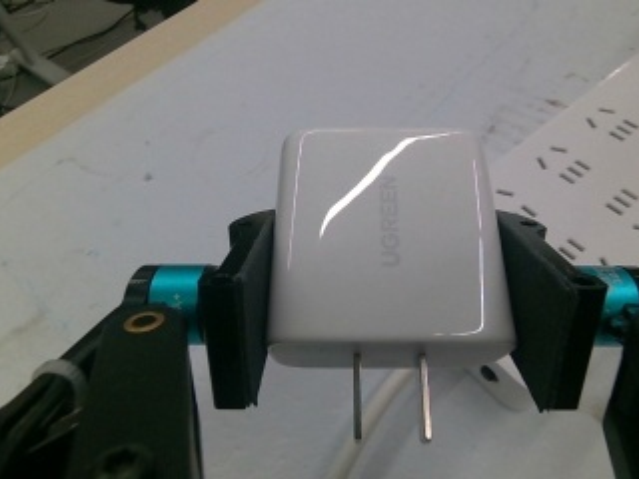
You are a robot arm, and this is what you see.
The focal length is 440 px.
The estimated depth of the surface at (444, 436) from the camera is 17.6 centimeters.
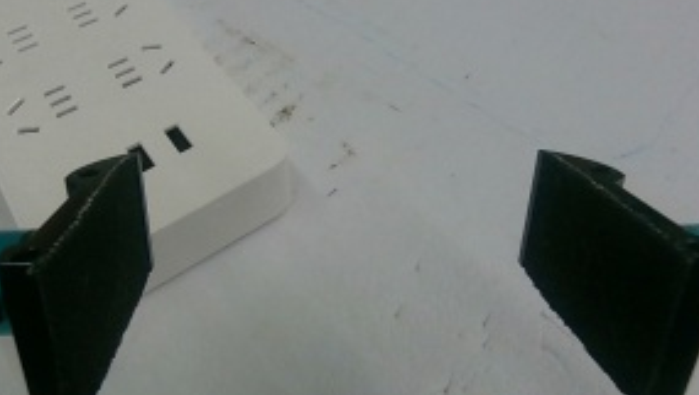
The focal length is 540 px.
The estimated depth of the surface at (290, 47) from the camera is 24.7 centimeters.
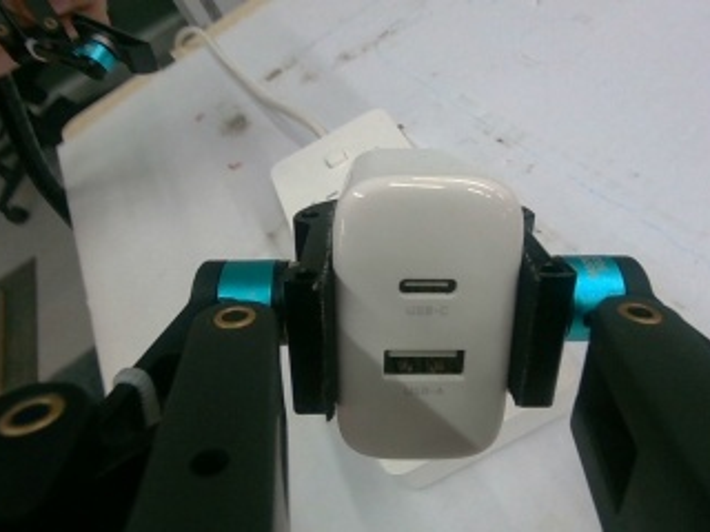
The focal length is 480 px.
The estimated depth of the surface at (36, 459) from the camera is 5.2 centimeters.
